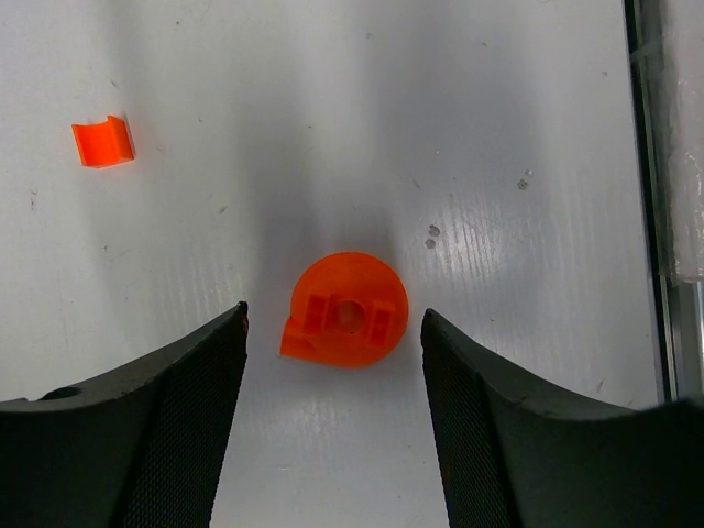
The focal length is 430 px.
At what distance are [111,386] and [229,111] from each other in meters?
0.119

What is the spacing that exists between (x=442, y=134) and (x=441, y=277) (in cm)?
5.6

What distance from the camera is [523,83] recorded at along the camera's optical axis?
164mm

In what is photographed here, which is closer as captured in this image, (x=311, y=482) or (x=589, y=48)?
(x=589, y=48)

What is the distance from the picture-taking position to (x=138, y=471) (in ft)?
0.247

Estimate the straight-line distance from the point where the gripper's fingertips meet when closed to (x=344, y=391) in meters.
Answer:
0.045

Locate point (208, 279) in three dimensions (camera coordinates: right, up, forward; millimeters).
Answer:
(-57, -5, 174)

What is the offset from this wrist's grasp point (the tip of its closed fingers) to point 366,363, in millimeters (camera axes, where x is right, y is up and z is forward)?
(12, -21, 22)

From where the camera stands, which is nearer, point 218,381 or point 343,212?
point 218,381

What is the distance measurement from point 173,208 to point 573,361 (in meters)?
0.174

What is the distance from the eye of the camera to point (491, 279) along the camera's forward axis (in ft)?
0.566

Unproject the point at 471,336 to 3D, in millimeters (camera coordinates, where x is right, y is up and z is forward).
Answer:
(49, -28, 175)

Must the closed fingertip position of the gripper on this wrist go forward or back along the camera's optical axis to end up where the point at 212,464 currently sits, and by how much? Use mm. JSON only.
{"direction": "back", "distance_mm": 34}

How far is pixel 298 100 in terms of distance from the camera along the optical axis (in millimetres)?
166

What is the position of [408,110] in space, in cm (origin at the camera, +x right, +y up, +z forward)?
(2.2, 6.0, 16.6)

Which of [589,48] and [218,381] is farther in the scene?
[589,48]

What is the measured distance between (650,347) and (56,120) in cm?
25.6

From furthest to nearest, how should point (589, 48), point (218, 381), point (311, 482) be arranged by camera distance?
1. point (311, 482)
2. point (589, 48)
3. point (218, 381)

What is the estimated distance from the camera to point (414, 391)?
17.8 cm

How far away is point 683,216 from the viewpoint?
16.5 cm

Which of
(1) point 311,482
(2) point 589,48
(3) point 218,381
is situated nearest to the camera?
(3) point 218,381

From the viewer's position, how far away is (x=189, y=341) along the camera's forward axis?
111 millimetres

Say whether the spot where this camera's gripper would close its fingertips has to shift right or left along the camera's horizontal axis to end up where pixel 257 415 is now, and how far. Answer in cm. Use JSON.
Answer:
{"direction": "left", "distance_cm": 3.3}

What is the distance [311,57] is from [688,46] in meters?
0.139

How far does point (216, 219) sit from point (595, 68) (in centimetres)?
15.8

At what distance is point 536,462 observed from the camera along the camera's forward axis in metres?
0.059

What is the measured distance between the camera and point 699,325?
0.560 ft
